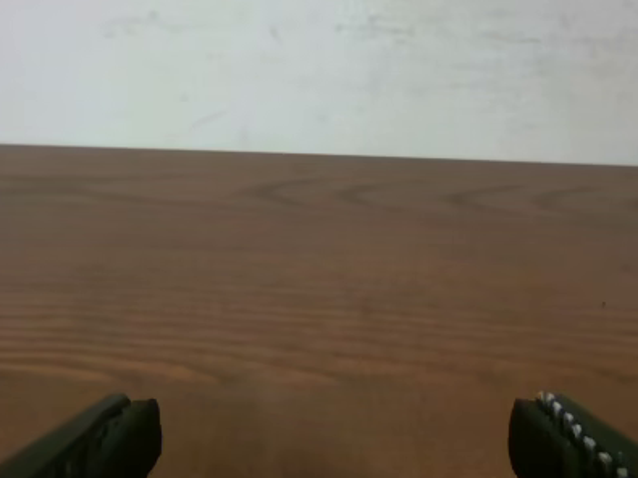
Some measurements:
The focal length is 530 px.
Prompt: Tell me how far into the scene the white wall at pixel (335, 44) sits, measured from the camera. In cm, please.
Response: It's 56.0 cm away.

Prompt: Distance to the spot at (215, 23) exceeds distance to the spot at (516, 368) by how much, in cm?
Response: 21.2 cm behind.

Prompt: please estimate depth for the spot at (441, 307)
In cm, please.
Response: It's 38.9 cm away.

